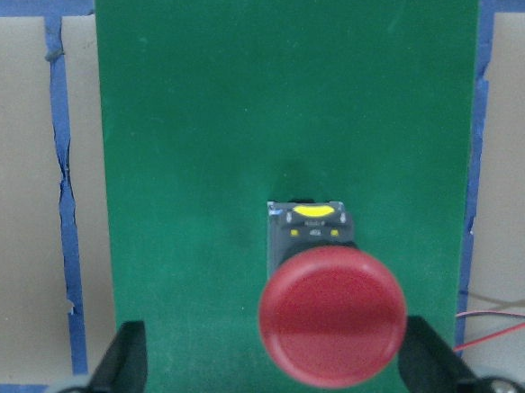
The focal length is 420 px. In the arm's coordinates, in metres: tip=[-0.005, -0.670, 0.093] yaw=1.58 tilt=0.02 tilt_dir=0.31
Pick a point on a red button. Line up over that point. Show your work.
Red button: pixel (333, 311)
Where the gripper would land: (269, 327)
Gap right in the picture ≈ 0.017 m
Gap up in the picture ≈ 0.022 m
Picture right, in the arm's axes = (cos(yaw), sin(yaw)) = (cos(1.58), sin(1.58)) = (-0.009, 1.000)
Picture up, in the arm's axes = (-sin(yaw), cos(yaw)) = (-1.000, -0.009)
Move = gap right × picture right + gap up × picture up = 0.017 × (-0.009, 1.000) + 0.022 × (-1.000, -0.009) = (-0.022, 0.017) m
Target = tip + move = (-0.005, -0.670) + (-0.022, 0.017) = (-0.027, -0.653) m
Distance to move = √((-0.022)² + 0.017²) = 0.028 m
Already lined up (within 0.02 m)? 0.028 ≥ 0.02, so no
